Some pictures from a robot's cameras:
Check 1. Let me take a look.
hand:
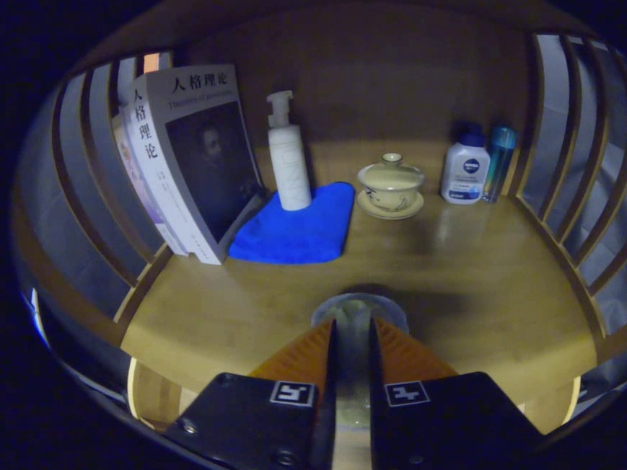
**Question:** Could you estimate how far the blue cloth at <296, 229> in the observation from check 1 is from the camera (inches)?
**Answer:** ~10.1 inches

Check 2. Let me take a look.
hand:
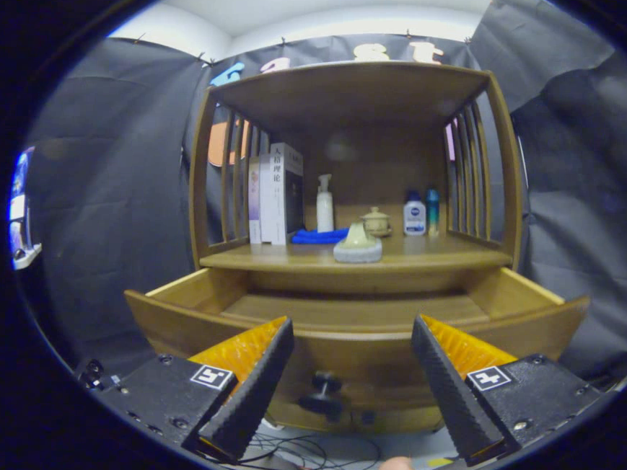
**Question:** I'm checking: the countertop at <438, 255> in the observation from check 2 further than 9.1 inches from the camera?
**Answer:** yes

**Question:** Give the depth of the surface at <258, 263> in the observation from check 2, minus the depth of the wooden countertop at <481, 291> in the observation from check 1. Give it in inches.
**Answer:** 7.7 inches

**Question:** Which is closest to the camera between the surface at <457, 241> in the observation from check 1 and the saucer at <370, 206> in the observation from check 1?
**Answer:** the surface at <457, 241> in the observation from check 1

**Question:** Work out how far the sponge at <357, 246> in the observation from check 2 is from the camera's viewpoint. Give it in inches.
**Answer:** ~13.2 inches

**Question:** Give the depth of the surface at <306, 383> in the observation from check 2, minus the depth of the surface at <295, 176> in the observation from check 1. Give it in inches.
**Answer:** -5.2 inches

